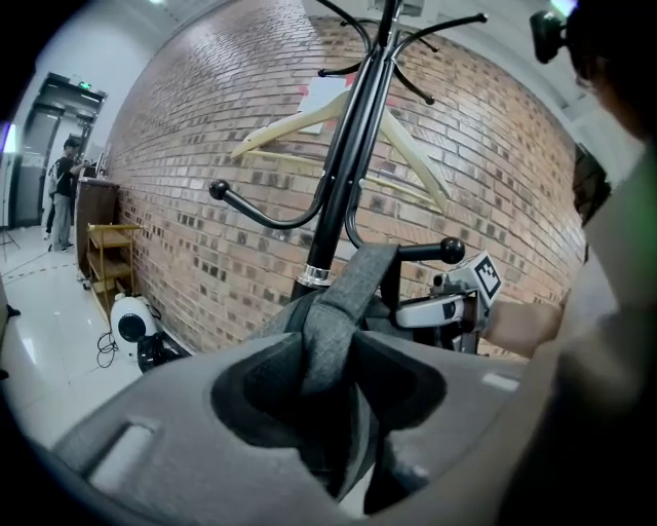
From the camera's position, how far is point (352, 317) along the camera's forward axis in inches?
3.90

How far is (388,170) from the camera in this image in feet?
0.895

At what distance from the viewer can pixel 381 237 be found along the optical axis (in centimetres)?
48.0

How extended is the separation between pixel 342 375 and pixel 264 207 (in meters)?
0.569

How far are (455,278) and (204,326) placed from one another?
3.314 feet

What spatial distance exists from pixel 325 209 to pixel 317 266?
0.225 ft

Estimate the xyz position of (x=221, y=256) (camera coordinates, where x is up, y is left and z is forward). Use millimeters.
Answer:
(21, 453, 579)

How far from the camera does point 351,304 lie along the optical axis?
0.326ft

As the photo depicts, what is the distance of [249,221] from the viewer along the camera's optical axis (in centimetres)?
54.0

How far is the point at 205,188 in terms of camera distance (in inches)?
21.73

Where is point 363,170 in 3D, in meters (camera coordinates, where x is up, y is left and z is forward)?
(0.104, -0.040, 0.160)

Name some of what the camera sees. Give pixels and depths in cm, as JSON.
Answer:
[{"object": "grey strap", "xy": [339, 330], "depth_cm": 9.6}]

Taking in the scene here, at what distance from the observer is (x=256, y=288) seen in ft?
1.873

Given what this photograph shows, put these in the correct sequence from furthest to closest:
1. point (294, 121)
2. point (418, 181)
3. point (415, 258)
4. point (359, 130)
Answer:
point (418, 181)
point (294, 121)
point (359, 130)
point (415, 258)

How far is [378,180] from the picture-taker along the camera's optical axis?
0.892 feet

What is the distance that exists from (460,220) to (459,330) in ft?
1.476

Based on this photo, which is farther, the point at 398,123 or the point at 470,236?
the point at 470,236

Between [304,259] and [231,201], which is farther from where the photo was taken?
[304,259]
